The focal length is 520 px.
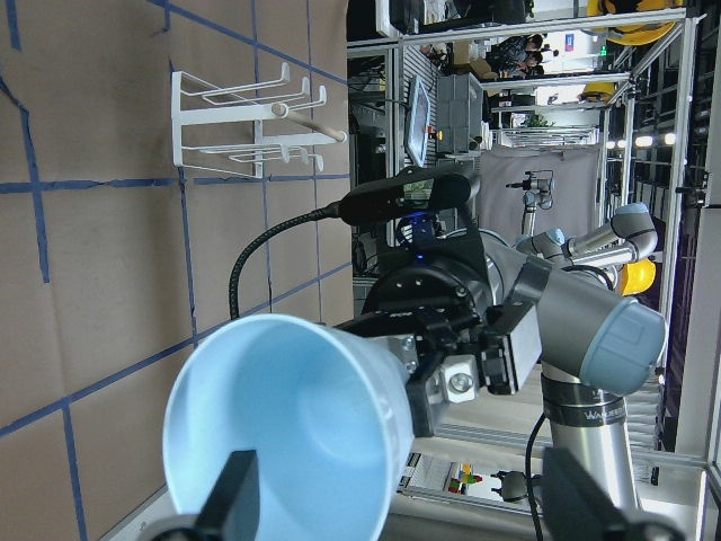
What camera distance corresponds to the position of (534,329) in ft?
0.855

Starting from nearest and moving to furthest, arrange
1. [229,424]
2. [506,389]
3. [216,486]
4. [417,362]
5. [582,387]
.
[216,486] < [229,424] < [506,389] < [417,362] < [582,387]

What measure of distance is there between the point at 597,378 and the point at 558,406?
0.326 feet

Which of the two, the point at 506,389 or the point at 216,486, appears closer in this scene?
the point at 216,486

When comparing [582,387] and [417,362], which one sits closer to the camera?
[417,362]

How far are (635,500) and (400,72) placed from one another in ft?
5.463

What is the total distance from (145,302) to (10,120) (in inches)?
10.87

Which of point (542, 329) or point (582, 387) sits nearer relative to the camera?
point (542, 329)

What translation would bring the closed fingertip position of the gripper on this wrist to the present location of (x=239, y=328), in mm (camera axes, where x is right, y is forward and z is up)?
(-53, 8, 40)

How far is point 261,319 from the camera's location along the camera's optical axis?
163mm

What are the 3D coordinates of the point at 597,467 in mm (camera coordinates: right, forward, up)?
(208, 466, -176)

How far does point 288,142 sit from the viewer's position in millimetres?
904

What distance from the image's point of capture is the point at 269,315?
15.9 cm

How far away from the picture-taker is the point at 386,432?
0.145m

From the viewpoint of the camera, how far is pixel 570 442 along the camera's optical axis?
0.477m

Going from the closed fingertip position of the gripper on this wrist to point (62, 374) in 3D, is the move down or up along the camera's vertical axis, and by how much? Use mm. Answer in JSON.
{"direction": "down", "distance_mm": 59}

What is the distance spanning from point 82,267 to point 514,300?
48.6cm

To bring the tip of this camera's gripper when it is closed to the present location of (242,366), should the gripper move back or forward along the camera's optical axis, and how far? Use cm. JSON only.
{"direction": "forward", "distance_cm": 3.0}

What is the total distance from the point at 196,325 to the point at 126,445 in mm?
201

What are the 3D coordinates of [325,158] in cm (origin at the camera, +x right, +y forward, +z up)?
(-9.7, 125.4, 26.9)

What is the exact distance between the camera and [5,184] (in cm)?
51.1

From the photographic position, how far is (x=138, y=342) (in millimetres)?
693

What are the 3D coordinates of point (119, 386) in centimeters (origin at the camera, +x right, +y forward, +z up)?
(-31.3, 66.5, -14.8)

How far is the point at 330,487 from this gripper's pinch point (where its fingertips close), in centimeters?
5.3

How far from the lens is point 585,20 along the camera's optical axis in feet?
5.405

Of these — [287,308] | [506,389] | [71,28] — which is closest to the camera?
[506,389]

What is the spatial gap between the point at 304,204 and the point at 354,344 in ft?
3.294
